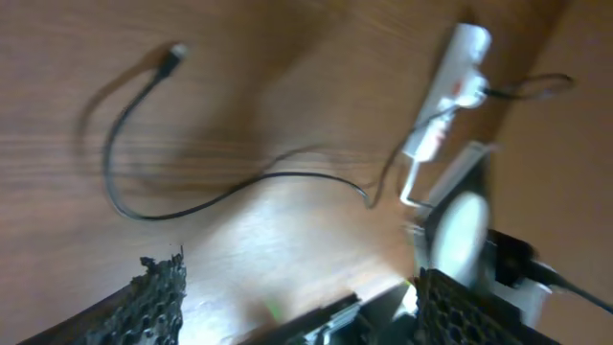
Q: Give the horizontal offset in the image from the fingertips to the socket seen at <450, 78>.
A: Right by 20.6 centimetres.
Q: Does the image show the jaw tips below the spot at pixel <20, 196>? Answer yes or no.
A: Yes.
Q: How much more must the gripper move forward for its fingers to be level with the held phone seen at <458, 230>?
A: 7.5 centimetres.
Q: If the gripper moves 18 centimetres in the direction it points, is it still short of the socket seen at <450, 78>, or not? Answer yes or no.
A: Yes.
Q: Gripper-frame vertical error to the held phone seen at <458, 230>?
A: Down by 3.6 centimetres.
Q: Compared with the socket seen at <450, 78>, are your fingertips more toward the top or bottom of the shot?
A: Bottom.
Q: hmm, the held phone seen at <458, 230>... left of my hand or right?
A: Right.
